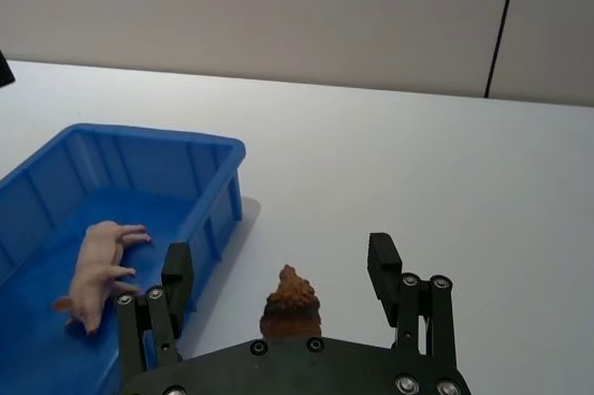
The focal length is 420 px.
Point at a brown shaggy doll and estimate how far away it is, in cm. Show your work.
Position in the image: (291, 306)
Endpoints: (267, 303), (318, 300)
Size in the image = sqrt((318 - 267)^2 + (303 - 300)^2) = 51 px
True size ≈ 2.8 cm
Distance = focal length * true size / size in the image = 420 * 2.8 / 51 = 23.1 cm
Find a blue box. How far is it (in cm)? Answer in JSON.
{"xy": [157, 167], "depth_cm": 38.7}
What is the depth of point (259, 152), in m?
0.459
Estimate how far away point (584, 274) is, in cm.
30.3
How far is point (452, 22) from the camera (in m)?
0.484
